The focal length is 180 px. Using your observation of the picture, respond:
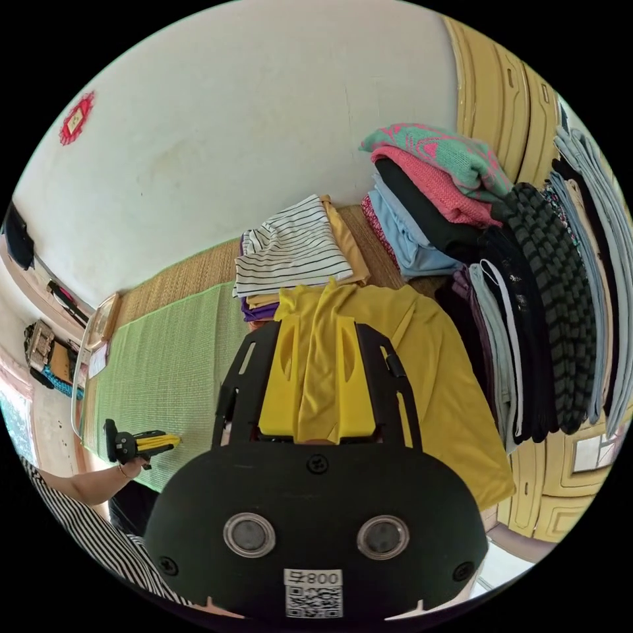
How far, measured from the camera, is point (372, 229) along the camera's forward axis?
0.739 meters

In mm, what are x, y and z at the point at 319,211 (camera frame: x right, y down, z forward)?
(0, -429, 645)

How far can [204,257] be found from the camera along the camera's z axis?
0.896 metres

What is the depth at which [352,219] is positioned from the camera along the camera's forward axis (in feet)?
2.604

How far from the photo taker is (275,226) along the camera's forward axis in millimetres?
678

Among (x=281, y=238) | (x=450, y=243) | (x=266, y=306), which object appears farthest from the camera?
(x=281, y=238)

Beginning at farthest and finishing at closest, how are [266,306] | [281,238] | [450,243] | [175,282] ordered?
1. [175,282]
2. [281,238]
3. [266,306]
4. [450,243]

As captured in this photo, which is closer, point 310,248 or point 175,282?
point 310,248

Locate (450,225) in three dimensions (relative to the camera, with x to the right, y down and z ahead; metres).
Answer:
(0.316, -0.229, 0.340)

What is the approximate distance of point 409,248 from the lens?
1.681 feet

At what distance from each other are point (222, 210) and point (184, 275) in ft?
1.354

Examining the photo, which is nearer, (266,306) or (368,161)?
(266,306)

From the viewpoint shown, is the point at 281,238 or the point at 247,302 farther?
the point at 281,238

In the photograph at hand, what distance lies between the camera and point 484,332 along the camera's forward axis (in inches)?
13.33

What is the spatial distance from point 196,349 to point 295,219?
0.621m

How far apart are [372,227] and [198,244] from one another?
0.969 m

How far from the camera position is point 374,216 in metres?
0.656

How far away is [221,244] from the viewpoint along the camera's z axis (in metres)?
0.904

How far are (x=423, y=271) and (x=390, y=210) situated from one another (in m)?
0.260

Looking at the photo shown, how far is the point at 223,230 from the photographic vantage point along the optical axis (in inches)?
34.21

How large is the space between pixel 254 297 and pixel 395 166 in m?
0.620

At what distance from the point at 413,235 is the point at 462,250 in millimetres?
170

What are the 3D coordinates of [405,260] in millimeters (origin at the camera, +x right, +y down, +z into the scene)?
(275, -194, 530)
